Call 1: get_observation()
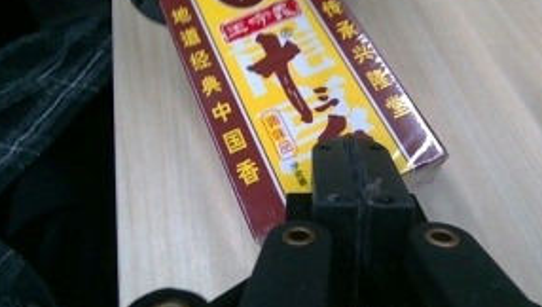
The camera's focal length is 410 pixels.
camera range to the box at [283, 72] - 0.13 m
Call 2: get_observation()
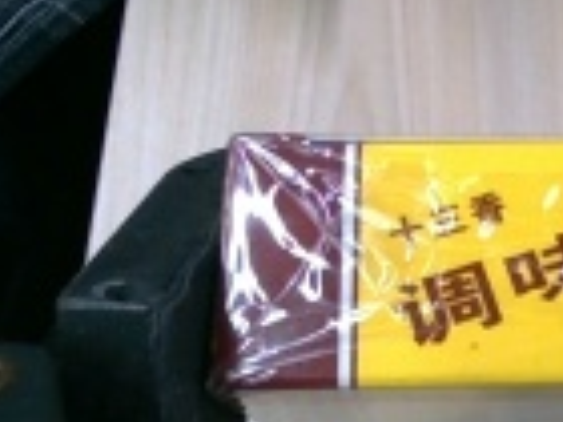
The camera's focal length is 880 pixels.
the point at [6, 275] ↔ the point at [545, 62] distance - 0.17 m
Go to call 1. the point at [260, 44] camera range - 0.14 m
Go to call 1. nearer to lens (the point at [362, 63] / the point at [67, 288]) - The point at [362, 63]
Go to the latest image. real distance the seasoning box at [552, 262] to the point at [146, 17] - 0.22 m
